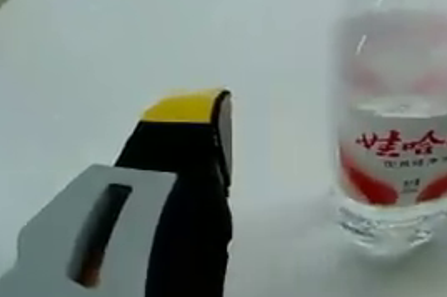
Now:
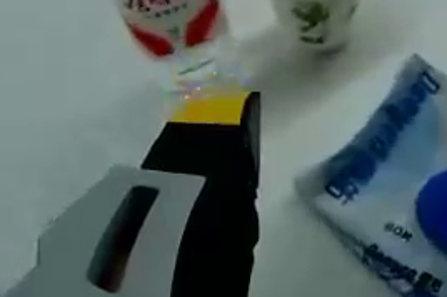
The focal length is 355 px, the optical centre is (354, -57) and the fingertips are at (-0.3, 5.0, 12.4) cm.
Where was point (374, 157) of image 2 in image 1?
out of view
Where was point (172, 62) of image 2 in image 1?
[383, 210]
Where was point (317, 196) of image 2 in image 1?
out of view
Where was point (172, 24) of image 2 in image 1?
[416, 176]
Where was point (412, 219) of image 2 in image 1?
out of view
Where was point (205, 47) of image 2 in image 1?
[433, 203]
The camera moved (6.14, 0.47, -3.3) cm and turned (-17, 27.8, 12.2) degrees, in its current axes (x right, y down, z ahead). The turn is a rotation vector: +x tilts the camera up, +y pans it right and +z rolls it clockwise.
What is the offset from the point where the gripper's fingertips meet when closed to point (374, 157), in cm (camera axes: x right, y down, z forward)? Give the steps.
Same point in image 1: out of view, so can't triangulate
Depth ≈ 15.8 cm
Right of the camera ≈ 1.0 cm
Down from the camera ≈ 11.0 cm
From the fingertips = (right, down, depth) − fingertips = (1.0, 11.0, 15.8) − (-0.3, 5.0, 12.4) = (1.3, 6.0, 3.4) cm
Between the fingers? no
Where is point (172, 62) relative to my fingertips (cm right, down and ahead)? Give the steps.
Same point in image 1: (383, 210)
Lens distortion: too large to triangulate
Depth ≈ 14.9 cm
Right of the camera ≈ -8.8 cm
Down from the camera ≈ 5.8 cm
From the fingertips = (right, down, depth) − fingertips = (-8.8, 5.8, 14.9) − (-0.3, 5.0, 12.4) = (-8.5, 0.8, 2.5) cm
Between the fingers? no
